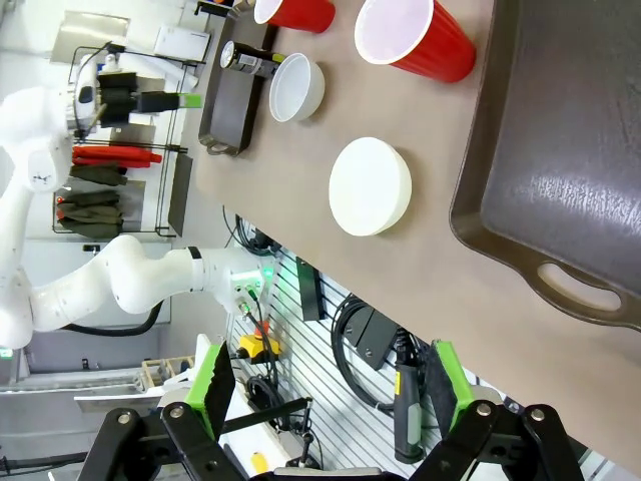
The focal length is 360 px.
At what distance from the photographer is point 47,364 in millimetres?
2578

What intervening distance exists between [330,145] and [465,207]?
25.4 centimetres

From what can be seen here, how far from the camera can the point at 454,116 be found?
36.0 cm

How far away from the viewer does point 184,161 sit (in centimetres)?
320.9

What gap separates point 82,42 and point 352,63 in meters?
2.712

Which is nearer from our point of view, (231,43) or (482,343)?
(482,343)

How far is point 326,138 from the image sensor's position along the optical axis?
0.531 metres

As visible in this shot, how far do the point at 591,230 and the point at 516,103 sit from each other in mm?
141

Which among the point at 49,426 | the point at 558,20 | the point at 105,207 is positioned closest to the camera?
the point at 558,20

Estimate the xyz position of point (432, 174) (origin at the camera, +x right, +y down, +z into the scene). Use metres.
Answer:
(0.124, -0.082, 0.388)

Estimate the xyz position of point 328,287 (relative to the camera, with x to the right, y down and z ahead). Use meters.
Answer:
(0.014, 0.081, 0.759)

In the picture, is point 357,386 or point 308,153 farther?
point 357,386

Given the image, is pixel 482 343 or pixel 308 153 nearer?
pixel 482 343

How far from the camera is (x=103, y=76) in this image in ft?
1.409

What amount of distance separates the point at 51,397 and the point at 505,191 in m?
3.187

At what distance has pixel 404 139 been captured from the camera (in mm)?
418

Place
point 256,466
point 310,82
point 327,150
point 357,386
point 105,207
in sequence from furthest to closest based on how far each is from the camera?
point 105,207 → point 256,466 → point 357,386 → point 327,150 → point 310,82

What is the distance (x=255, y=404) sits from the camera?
89.8 cm

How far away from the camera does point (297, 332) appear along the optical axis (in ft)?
2.749

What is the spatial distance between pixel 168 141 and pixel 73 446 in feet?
9.042

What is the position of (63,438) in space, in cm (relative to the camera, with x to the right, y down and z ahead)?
(-184.0, 135.5, 186.8)

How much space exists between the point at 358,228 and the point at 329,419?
1.733ft

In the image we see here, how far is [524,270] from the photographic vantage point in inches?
11.14
